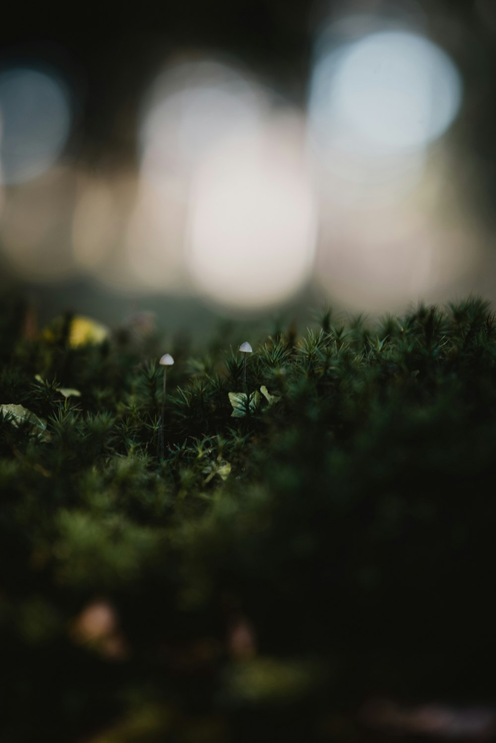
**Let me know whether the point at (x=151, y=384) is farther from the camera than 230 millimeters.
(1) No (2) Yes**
(2) Yes

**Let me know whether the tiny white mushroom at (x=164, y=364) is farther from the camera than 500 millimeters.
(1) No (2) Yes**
(1) No

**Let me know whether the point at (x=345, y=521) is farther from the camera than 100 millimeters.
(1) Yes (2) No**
(1) Yes

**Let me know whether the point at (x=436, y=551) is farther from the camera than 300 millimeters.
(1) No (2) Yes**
(1) No

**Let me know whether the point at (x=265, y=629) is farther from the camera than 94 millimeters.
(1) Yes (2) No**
(1) Yes

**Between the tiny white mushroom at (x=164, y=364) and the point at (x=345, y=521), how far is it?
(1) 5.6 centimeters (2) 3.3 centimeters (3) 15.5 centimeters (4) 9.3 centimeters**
(3) 15.5 centimeters

